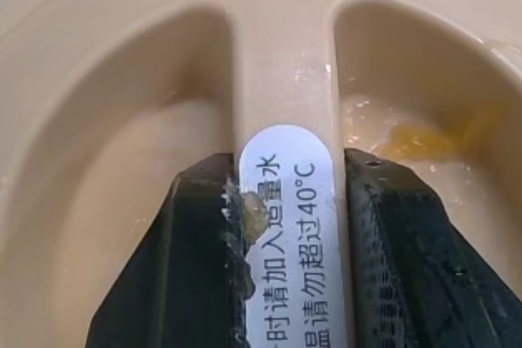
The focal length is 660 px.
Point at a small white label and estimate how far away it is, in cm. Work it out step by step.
Position in the image: (296, 318)
Edge pixels: (255, 285), (341, 283)
Size in pixels = sqrt((341 - 255)^2 + (285 - 283)^2) = 86 px
True size ≈ 1.1 cm
Depth = focal length * true size / size in pixels = 660 * 1.1 / 86 = 8.4 cm
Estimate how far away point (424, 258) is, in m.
0.071
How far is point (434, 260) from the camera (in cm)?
7.0
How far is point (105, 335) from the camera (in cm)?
6.6
